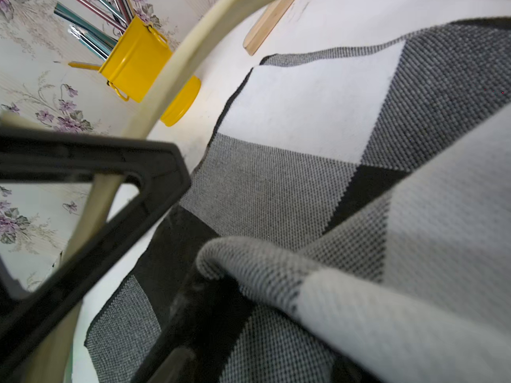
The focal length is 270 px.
Input: The yellow pencil cup at (138, 58), left or right of the fingertips, and how much?
Output: 16.3 centimetres left, more or less.
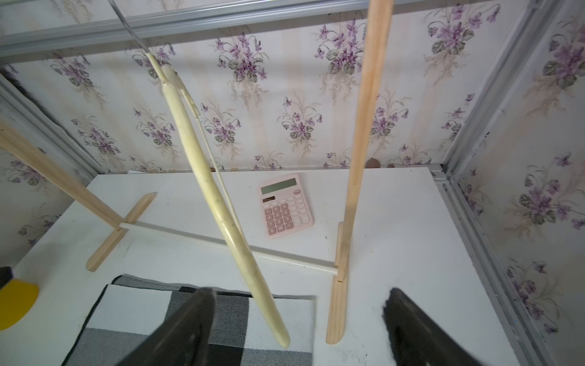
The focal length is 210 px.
Input: The pink calculator at (285, 207), left or right of the fingertips, and how much?
Output: 2.7 centimetres left, more or less.
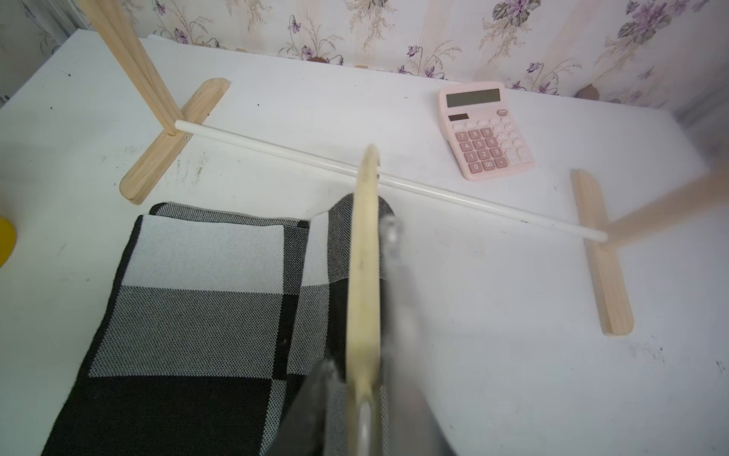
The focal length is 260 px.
Input: The pink calculator at (479, 129), left or right of the fingertips, and how much?
Output: 18.6 centimetres right, more or less.
